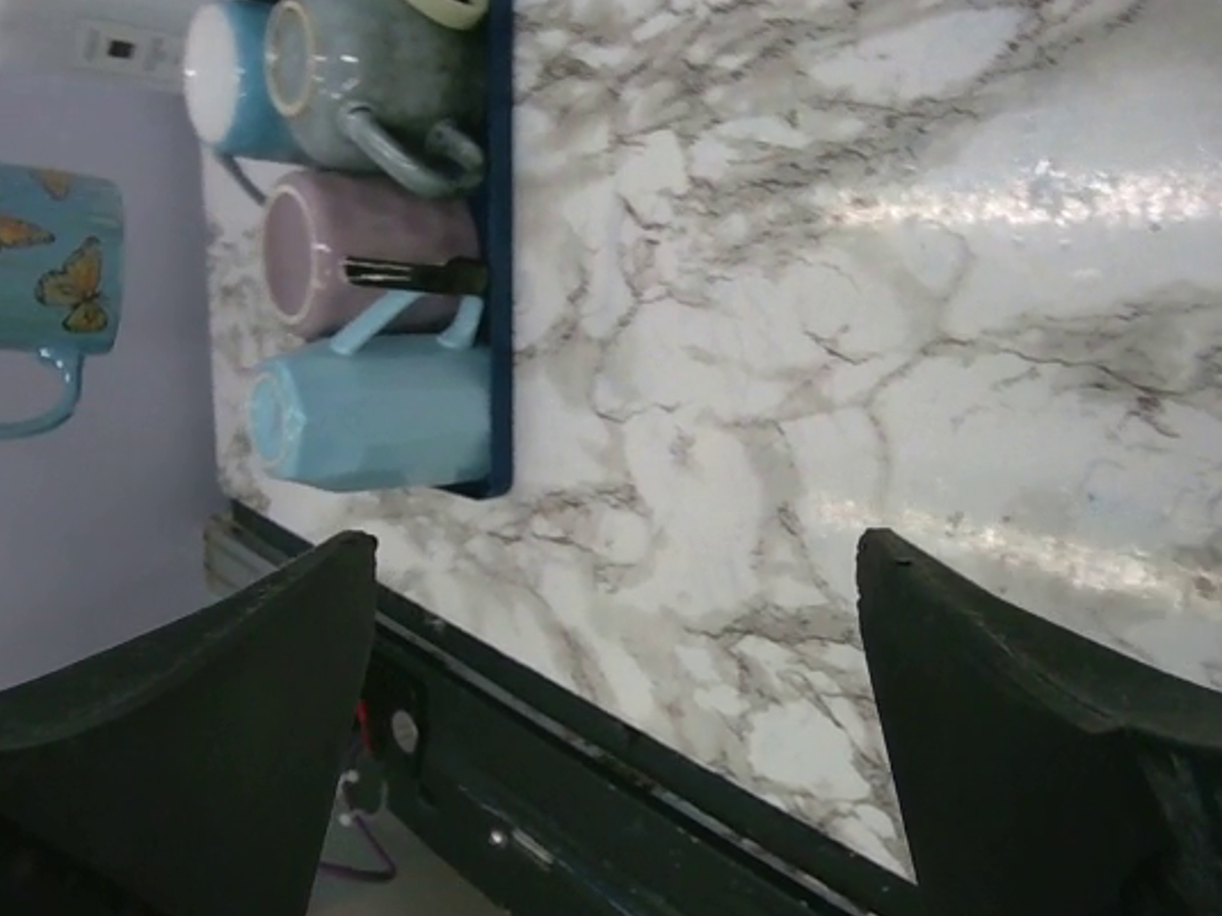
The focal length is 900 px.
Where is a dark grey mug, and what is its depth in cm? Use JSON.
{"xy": [378, 87], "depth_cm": 41.0}
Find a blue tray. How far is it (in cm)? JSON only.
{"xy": [494, 197], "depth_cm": 44.7}
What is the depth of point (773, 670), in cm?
36.5
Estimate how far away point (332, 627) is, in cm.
12.6
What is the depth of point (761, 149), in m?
0.342
